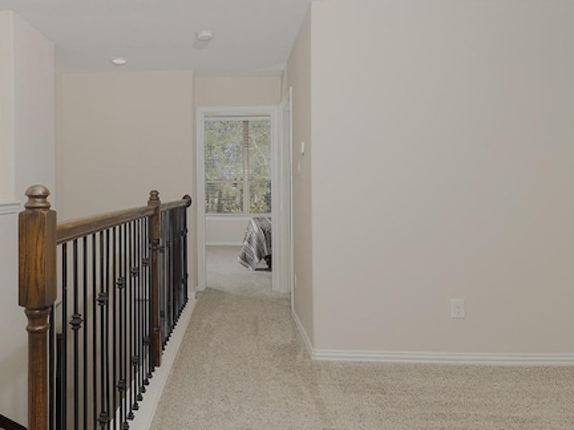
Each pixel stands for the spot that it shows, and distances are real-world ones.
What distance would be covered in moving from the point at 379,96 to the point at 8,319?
278 centimetres

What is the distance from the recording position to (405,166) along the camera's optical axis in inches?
109

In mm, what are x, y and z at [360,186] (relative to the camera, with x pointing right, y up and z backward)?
(448, 180, -2781)

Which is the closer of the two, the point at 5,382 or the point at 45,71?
the point at 5,382

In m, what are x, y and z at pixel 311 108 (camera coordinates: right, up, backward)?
(0.15, 0.68, -2.78)

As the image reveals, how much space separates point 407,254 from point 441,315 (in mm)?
428

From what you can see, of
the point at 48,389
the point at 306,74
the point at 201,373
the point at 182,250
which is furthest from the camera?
the point at 182,250

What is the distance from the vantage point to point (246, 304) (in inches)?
161

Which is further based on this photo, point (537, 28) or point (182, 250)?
point (182, 250)

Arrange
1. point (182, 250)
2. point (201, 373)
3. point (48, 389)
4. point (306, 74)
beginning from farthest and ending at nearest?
point (182, 250), point (306, 74), point (201, 373), point (48, 389)

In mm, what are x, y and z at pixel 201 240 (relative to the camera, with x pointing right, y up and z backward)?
(-919, -274, -4595)

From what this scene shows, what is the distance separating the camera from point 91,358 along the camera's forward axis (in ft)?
13.2

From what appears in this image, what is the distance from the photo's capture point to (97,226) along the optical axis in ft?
4.61

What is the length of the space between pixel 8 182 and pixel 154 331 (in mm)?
1474

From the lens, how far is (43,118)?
10.6 feet

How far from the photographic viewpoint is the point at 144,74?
13.9 feet

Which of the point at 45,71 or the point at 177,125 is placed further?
the point at 177,125

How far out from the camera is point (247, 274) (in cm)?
563

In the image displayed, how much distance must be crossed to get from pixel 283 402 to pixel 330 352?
0.67 m

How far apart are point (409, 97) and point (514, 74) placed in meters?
0.62

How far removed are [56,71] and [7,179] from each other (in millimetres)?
1800

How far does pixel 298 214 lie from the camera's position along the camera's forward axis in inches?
138

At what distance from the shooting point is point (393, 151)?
277 cm
